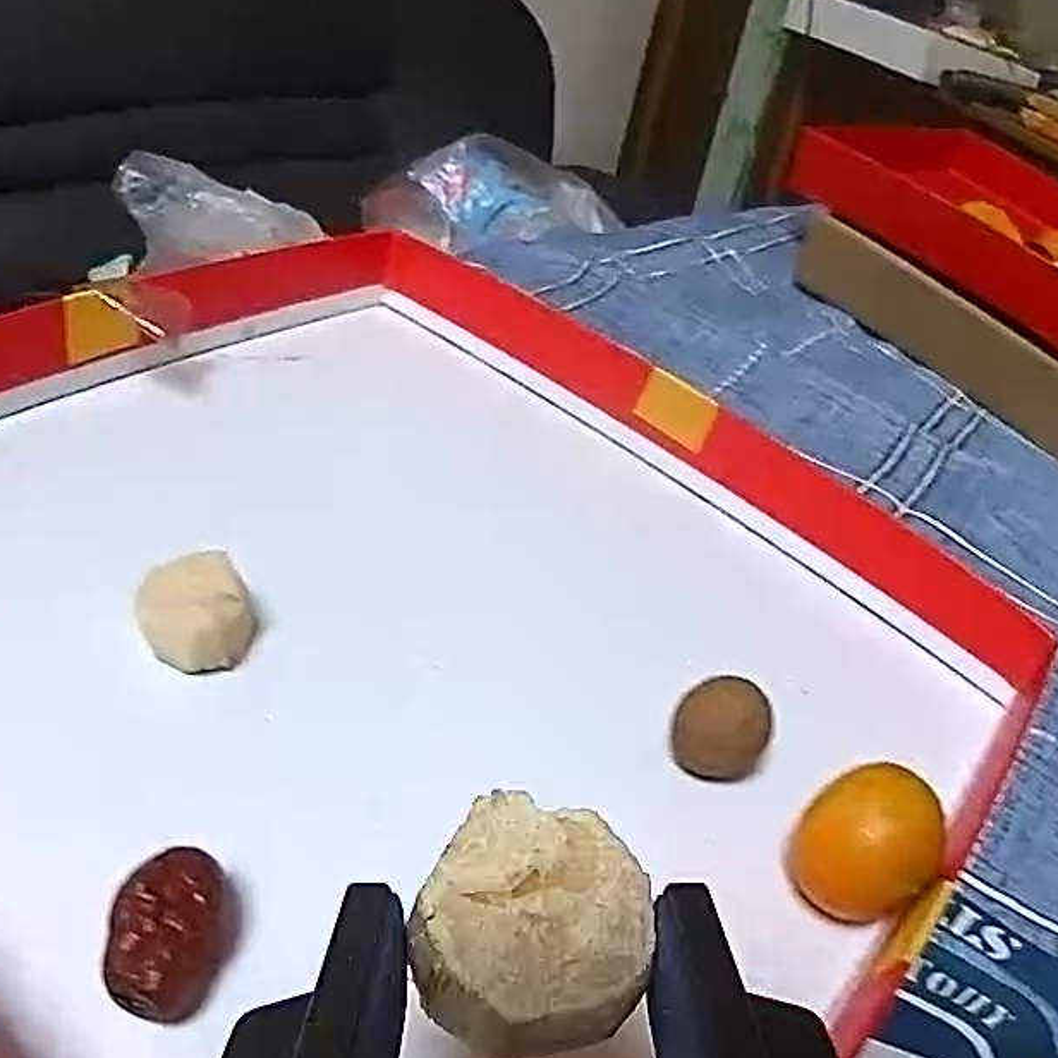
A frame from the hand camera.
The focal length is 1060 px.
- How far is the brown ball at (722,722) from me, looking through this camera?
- Roughly 22.0 cm from the viewpoint.
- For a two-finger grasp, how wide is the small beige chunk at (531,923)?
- roughly 2.7 cm
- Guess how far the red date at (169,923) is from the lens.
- Around 15.8 cm.
